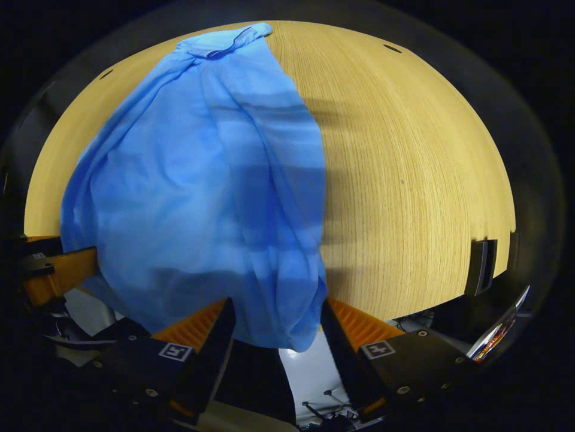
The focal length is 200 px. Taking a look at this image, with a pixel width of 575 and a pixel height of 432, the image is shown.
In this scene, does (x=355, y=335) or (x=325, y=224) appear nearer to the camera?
(x=355, y=335)

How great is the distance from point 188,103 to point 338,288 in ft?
0.739

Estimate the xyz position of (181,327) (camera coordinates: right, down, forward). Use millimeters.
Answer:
(-63, 77, 86)

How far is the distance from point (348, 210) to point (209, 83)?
19.8 centimetres

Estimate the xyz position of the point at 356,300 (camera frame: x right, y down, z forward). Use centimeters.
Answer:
(5.4, 7.2, 12.7)

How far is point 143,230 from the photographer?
0.120 metres

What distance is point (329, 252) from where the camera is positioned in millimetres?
131

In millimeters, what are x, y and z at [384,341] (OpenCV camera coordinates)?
(49, 69, 66)

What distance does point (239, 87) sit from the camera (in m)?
0.146

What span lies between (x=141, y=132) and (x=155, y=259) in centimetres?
13.1

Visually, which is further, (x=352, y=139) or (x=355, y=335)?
(x=352, y=139)

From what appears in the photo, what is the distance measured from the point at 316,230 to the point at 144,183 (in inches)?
5.54

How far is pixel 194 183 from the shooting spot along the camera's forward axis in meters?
0.128

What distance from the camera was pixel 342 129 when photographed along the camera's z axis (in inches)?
5.99

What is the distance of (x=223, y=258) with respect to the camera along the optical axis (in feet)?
0.413

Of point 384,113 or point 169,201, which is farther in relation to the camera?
point 384,113

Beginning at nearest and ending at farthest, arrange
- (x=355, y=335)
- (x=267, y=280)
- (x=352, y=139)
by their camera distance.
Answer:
1. (x=355, y=335)
2. (x=267, y=280)
3. (x=352, y=139)

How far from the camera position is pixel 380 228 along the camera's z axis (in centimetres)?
13.6

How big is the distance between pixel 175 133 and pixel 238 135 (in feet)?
0.190

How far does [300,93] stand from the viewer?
0.161 m

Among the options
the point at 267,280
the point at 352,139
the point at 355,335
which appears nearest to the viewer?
the point at 355,335

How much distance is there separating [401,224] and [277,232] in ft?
0.328

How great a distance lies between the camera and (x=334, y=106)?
0.158 meters
